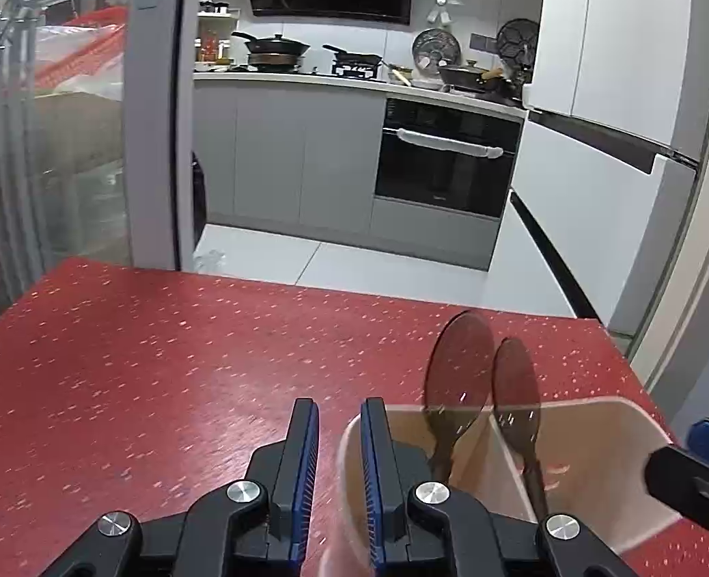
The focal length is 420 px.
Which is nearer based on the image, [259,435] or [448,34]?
[259,435]

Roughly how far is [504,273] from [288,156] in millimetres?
1128

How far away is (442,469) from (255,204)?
6.418 feet

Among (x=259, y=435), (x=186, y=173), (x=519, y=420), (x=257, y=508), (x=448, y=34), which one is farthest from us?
(x=448, y=34)

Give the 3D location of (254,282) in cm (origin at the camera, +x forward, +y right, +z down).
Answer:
(50.5, -12.2, -0.8)

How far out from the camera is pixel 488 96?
168.9 cm

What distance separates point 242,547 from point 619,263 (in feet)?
2.081

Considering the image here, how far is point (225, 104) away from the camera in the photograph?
177.5cm

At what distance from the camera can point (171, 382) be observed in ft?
1.091

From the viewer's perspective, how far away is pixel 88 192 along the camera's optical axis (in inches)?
23.50

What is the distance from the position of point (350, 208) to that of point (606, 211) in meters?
1.415

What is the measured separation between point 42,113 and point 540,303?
102.0 centimetres

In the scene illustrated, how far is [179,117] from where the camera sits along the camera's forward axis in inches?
17.64

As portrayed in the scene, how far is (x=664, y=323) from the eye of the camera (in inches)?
15.83

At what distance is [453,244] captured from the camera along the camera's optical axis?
1920mm

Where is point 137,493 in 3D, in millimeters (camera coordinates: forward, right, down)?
(232, -145, 136)

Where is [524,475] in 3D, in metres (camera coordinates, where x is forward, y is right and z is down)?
(0.152, 0.071, 0.077)

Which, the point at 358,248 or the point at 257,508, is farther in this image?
the point at 358,248

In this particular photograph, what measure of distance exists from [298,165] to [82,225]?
1.347 m

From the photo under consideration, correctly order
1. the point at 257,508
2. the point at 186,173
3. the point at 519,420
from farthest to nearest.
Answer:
the point at 186,173, the point at 519,420, the point at 257,508

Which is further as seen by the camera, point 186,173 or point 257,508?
point 186,173

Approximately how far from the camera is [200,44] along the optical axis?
6.402ft

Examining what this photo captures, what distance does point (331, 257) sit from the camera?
1896mm
